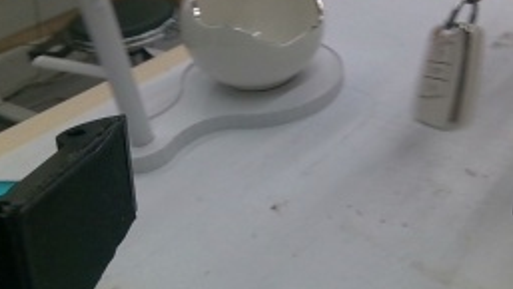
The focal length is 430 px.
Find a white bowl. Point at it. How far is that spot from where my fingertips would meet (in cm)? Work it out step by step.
Where the fingertips would meet: pixel (318, 142), depth ≈ 11.4 cm
White bowl: pixel (250, 16), depth ≈ 45.6 cm
Forward = object depth - fingertip depth = 45.6 - 11.4 = 34.2 cm
Right of the fingertips ≈ -4.2 cm
Down from the fingertips ≈ -10.9 cm
Straight-line distance = √(forward² + right² + down²) = √(34.2² + (-4.2)² + (-10.9)²) = 36.1 cm
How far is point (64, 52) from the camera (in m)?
1.961
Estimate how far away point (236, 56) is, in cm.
36.9
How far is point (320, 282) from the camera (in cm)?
25.4
